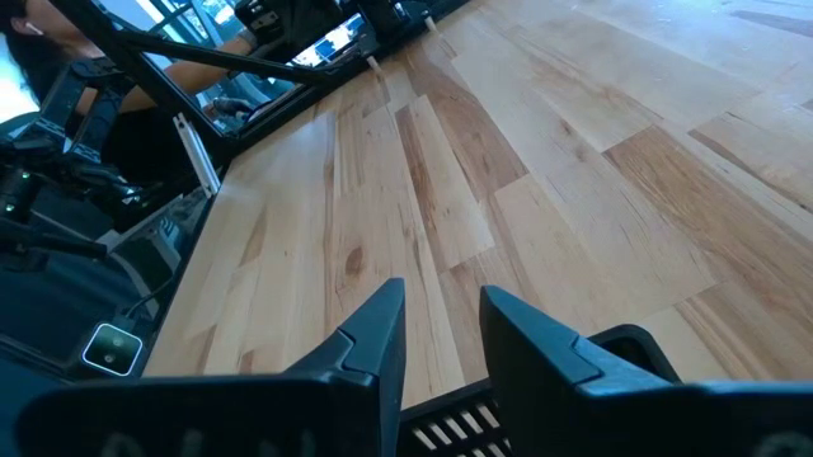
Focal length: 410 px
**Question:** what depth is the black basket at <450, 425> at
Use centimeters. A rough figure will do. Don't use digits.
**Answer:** Sixteen centimetres.

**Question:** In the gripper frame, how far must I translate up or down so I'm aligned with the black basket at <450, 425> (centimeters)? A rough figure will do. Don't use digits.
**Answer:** Seven centimetres down.

